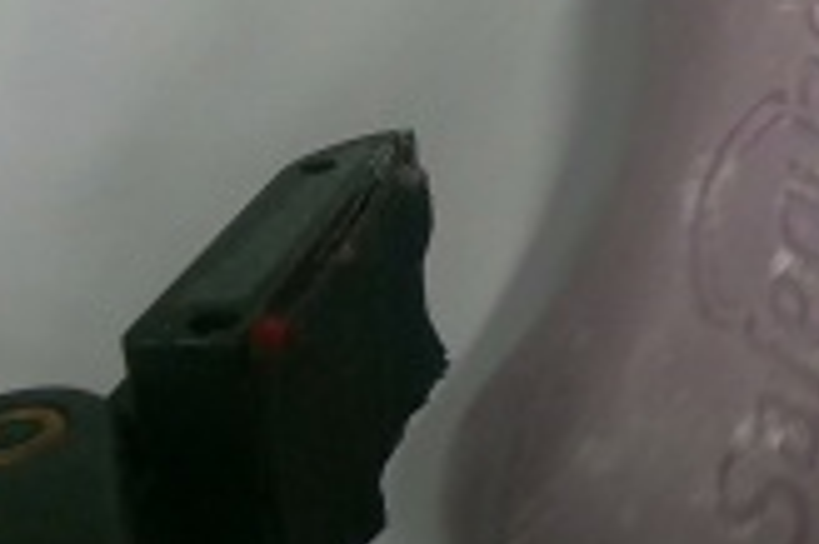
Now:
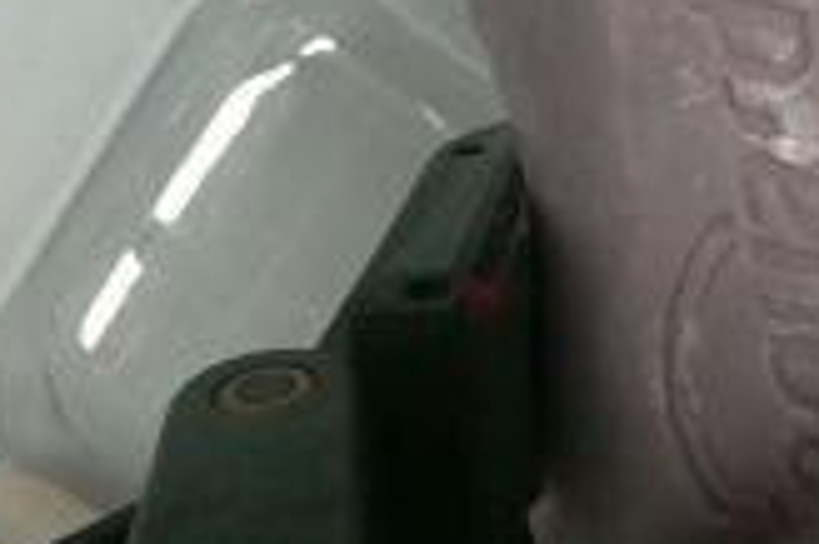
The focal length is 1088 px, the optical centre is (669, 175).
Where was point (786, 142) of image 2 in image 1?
moved
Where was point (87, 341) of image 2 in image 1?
out of view
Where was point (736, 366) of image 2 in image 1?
moved
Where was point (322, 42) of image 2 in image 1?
out of view
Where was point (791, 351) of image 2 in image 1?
moved
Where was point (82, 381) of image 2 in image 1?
out of view
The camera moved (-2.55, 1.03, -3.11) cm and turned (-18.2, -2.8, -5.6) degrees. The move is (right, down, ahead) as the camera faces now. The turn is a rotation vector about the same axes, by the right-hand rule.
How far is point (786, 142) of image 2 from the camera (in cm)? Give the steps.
Match in image 1: it moved, so can't triangulate
Estimated depth ≈ 6.9 cm
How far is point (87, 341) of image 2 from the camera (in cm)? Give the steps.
Match in image 1: out of view, so can't triangulate
Estimated depth ≈ 17.7 cm
